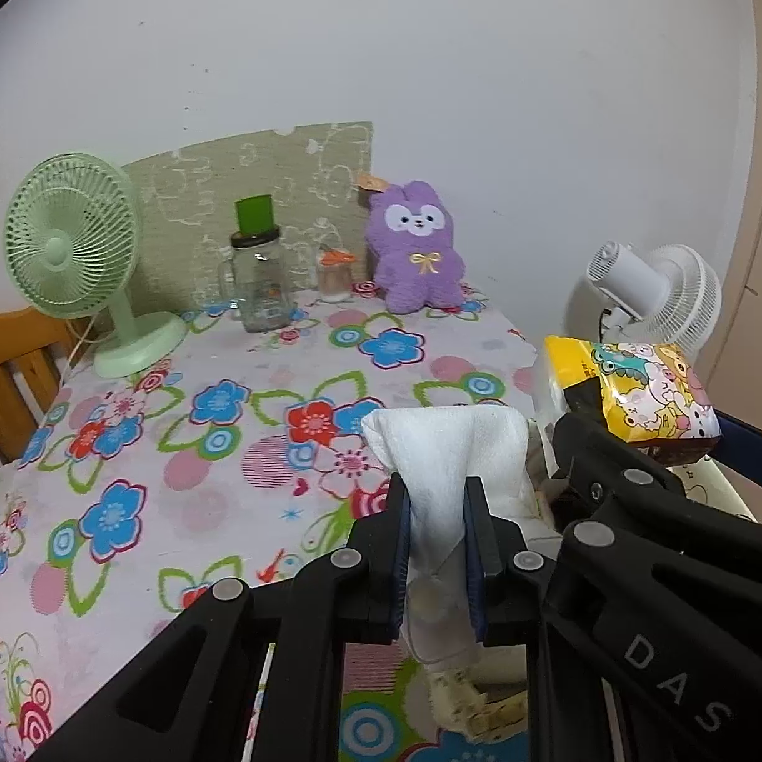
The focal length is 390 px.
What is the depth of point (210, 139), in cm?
42.4
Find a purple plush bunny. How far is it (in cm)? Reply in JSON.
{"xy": [419, 269], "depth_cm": 52.3}
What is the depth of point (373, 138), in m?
0.51
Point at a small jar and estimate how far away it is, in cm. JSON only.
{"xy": [332, 264], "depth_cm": 52.0}
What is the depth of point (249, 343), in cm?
47.6
